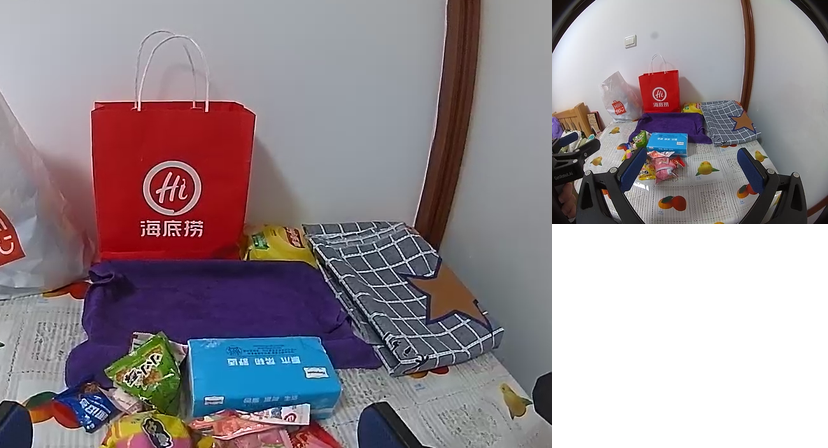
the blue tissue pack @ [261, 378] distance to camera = 36.5 cm
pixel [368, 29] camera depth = 68.2 cm
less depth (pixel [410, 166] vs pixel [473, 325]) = pixel [473, 325]
